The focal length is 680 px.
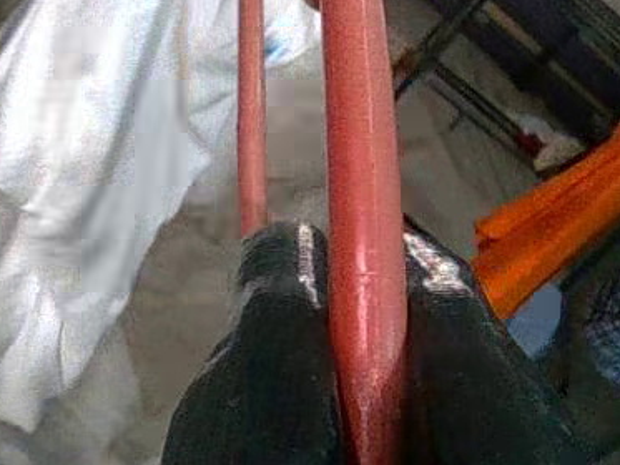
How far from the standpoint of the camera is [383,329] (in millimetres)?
66

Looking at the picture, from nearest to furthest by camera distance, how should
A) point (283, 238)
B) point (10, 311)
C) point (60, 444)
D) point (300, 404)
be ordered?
1. point (300, 404)
2. point (283, 238)
3. point (10, 311)
4. point (60, 444)

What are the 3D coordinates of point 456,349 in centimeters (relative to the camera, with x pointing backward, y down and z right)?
(-6.3, 1.1, 1.3)

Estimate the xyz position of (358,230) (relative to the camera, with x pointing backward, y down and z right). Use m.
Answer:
(-0.070, 0.000, 0.005)

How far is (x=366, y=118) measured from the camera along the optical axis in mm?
74

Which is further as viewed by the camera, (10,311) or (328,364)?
(10,311)

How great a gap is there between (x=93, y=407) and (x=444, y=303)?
3.069 ft

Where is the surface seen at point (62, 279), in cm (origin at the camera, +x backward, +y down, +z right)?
(-54.8, 3.9, -20.2)

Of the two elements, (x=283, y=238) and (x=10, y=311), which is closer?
(x=283, y=238)

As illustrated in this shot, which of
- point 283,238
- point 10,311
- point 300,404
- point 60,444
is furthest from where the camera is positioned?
point 60,444

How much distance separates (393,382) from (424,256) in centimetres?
1.7

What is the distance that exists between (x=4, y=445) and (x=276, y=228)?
87.7cm

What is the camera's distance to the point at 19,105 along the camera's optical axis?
1.413 ft

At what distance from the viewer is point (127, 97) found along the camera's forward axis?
454mm

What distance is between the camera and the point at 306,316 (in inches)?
2.62

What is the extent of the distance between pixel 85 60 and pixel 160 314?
2.242ft

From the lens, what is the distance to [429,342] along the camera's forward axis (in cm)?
6.5

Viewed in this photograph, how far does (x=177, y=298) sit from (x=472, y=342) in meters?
1.065

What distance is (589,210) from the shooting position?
91.5cm

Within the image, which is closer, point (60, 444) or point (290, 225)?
point (290, 225)

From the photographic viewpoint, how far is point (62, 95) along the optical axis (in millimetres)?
435

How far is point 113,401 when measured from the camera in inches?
37.17

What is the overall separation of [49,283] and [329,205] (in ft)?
1.711
